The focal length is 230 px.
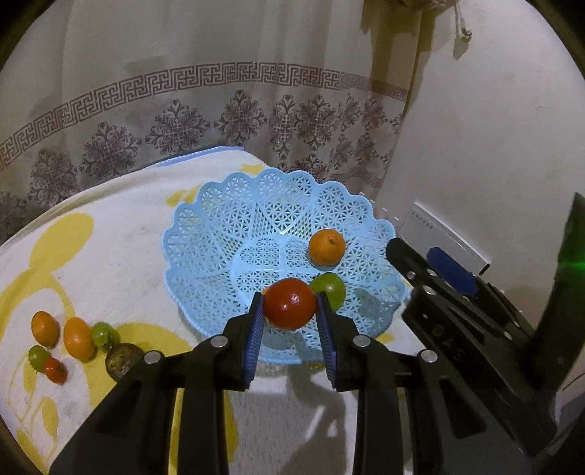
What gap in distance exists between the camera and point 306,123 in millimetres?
505

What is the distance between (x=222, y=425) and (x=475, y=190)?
0.925 metres

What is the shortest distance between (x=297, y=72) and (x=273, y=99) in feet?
0.271

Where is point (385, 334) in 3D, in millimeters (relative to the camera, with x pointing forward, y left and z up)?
(185, -90, -88)

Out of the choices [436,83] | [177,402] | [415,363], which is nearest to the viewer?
[415,363]

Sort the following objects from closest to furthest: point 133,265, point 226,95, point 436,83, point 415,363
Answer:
point 415,363, point 133,265, point 226,95, point 436,83

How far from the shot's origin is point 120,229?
0.239m

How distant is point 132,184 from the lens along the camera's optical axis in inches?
11.70

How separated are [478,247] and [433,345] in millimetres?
901

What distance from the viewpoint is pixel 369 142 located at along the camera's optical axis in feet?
2.664

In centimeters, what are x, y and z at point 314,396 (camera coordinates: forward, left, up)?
(14.4, -1.9, -12.0)

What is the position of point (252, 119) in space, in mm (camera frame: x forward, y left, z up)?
(486, 91, 296)

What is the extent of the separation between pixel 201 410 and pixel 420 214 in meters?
0.967

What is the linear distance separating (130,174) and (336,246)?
1.131 ft

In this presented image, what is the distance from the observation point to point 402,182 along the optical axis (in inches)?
33.11

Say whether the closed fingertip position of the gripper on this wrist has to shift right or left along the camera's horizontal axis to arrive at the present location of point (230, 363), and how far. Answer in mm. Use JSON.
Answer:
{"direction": "left", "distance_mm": 20}

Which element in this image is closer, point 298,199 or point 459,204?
point 298,199

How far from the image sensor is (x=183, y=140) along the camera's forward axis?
0.421 meters

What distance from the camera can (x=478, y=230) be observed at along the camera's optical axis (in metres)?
0.644

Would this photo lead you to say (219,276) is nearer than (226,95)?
Yes

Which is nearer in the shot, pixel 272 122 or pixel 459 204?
pixel 272 122

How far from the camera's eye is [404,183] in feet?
2.732

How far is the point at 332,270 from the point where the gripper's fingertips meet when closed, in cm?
11.1

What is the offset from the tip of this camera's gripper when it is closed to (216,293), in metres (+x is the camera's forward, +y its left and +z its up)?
(0.054, 0.063, -0.011)

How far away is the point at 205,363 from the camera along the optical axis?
63mm

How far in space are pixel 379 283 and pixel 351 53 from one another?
26.74 inches

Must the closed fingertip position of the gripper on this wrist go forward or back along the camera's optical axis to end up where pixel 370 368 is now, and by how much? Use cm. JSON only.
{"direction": "back", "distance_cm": 7.1}
